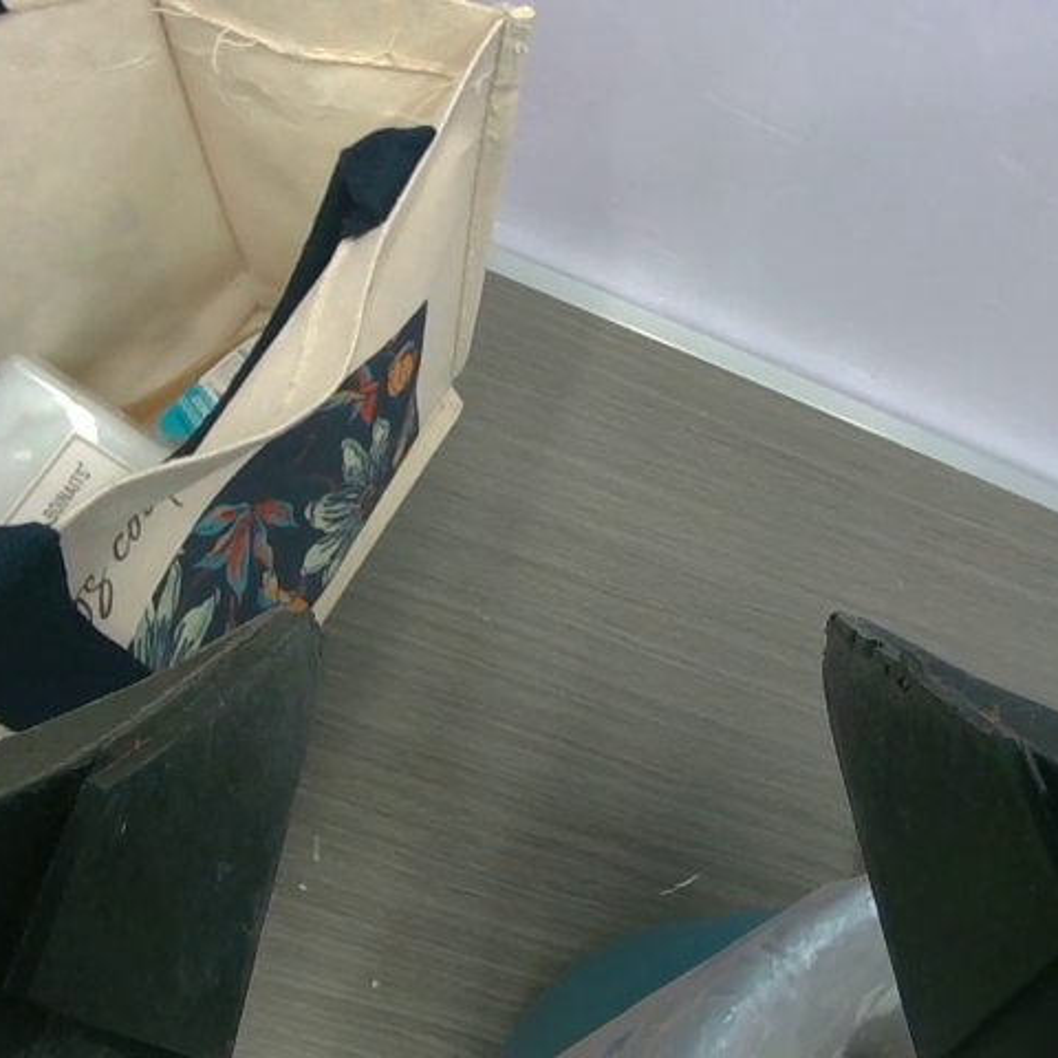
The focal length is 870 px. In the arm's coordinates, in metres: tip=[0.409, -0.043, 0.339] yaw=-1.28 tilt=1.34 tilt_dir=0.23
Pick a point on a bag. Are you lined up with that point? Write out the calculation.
Bag: pixel (111, 166)
Where the gripper would land, going straight down: (404, 847)
Error right in the image: about -0.154 m
Error up in the image: about 0.239 m
Image right, in the arm's axes = (cos(yaw), sin(yaw)) = (cos(-1.28), sin(-1.28)) = (0.287, -0.958)
Image up, in the arm's axes = (-sin(yaw), cos(yaw)) = (0.958, 0.287)
Move = error right * image right + error up * image up = -0.154 * (0.287, -0.958) + 0.239 * (0.958, 0.287) = (0.185, 0.216) m
Goal = tip + move = (0.409, -0.043) + (0.185, 0.216) = (0.594, 0.173) m
Distance to move = sqrt(0.185^2 + 0.216^2) = 0.284 m
Lined up (within 0.02 m)? 0.284 >= 0.02, so no
